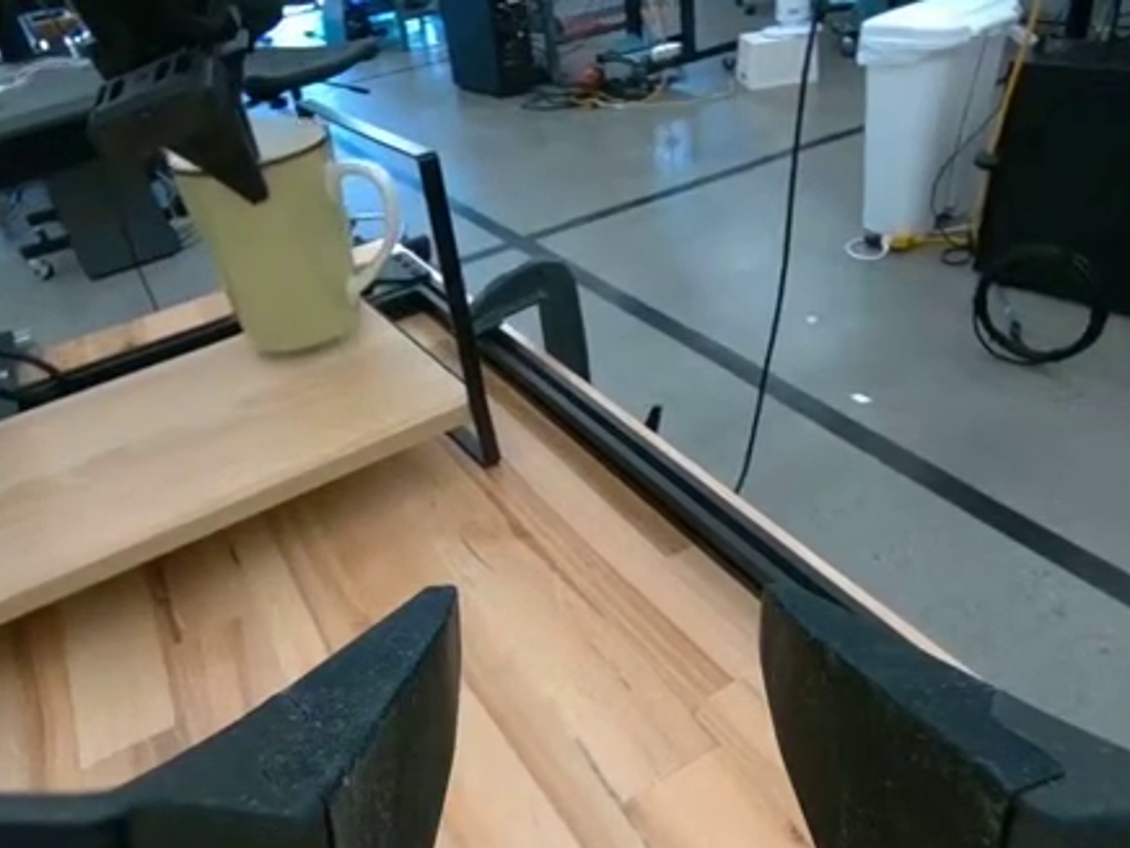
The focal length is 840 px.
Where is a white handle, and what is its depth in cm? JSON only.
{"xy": [366, 270], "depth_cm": 53.2}
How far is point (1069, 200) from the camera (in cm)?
200.5
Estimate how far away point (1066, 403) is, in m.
1.81
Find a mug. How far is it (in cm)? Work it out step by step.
Position in the image: (296, 281)
Endpoints: (257, 119), (349, 333)
Size in pixels = √((349 - 257)² + (333 - 119)²) = 233 px
Physical size ≈ 13.5 cm
Depth = focal length · physical size / size in pixels = 840 · 13.5 / 233 = 48.7 cm
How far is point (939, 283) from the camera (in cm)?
232.9
